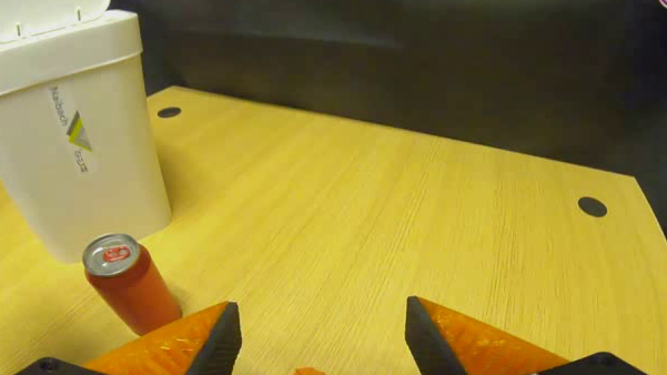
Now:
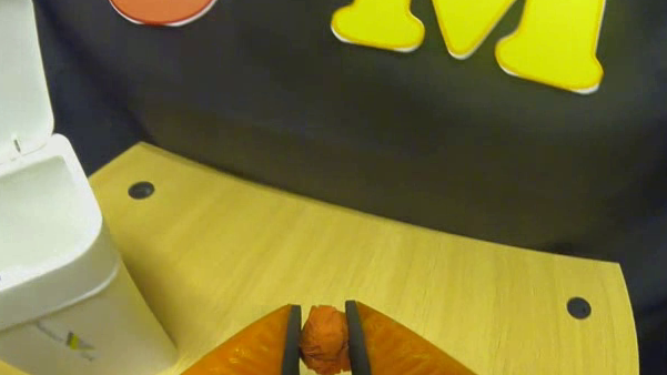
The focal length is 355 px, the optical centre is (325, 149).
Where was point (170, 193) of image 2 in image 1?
[193, 113]
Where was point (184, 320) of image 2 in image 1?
[187, 190]
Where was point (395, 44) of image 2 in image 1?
out of view
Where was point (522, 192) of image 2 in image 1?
[504, 78]
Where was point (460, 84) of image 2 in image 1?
out of view
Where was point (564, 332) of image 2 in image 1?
[579, 226]
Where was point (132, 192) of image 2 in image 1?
[161, 113]
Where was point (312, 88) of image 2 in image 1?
[310, 0]
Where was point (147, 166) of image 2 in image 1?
[176, 99]
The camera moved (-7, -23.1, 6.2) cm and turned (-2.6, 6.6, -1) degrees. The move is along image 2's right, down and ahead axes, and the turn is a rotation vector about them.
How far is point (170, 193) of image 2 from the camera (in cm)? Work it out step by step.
Same point in image 1: (193, 113)
Lens distortion: too large to triangulate
Estimated depth ~ 66.7 cm
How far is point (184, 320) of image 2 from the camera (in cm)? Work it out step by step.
Same point in image 1: (187, 190)
Lens distortion: too large to triangulate
Estimated depth ~ 42.1 cm
